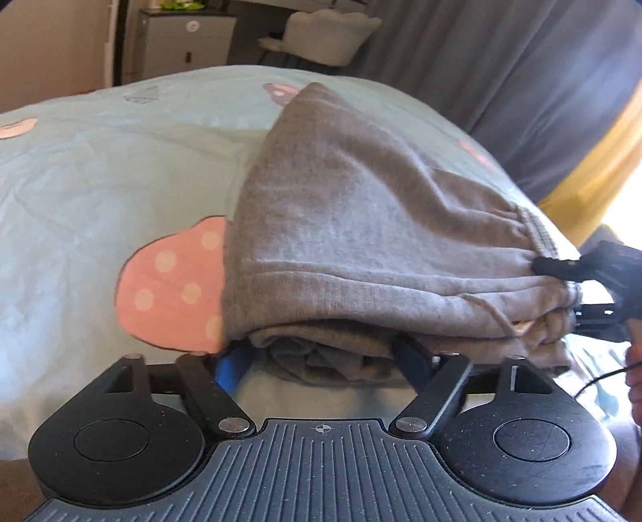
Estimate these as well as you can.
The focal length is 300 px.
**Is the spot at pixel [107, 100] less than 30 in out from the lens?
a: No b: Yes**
b

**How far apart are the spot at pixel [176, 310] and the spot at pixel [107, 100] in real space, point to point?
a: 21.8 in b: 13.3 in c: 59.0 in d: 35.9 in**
b

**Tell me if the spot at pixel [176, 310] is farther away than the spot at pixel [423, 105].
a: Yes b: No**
b

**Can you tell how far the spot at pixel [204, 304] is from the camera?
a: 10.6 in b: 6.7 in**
b

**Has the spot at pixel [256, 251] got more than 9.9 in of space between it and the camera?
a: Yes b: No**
b

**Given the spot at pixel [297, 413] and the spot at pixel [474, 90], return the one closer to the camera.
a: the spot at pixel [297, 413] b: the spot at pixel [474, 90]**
a

